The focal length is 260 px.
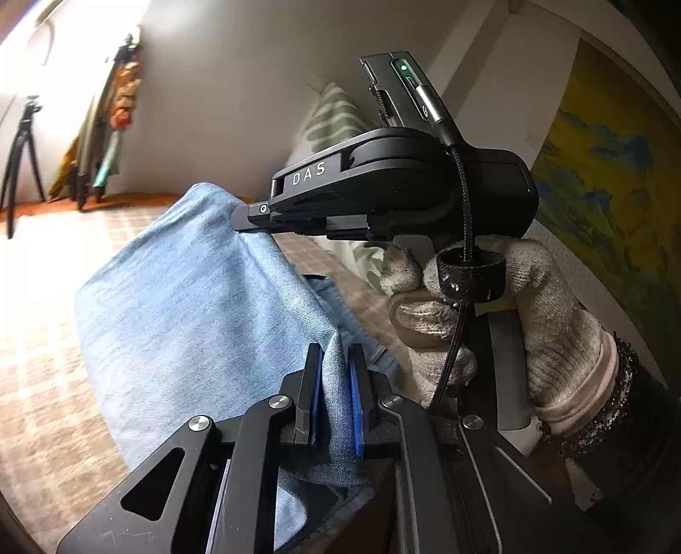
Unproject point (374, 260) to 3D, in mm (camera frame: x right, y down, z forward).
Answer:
(85, -63, 623)

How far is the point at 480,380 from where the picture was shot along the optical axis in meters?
0.109

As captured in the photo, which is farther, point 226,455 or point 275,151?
point 275,151

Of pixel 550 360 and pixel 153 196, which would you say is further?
pixel 153 196

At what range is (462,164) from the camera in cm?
8.3

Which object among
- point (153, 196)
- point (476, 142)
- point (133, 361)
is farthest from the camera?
point (476, 142)

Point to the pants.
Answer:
[192,307]

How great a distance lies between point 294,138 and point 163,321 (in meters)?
0.694

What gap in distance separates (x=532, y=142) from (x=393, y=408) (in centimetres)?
149.9

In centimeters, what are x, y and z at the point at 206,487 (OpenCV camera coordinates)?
(-3.4, 5.2, 4.8)

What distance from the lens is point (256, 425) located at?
65mm

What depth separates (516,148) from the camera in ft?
3.231

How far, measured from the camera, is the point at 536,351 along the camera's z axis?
0.096m

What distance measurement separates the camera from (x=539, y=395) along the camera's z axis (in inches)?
3.71

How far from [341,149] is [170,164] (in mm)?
549

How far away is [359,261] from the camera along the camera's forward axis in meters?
0.642

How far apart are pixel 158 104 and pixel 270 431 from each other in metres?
0.573

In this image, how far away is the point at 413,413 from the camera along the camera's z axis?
0.230 ft
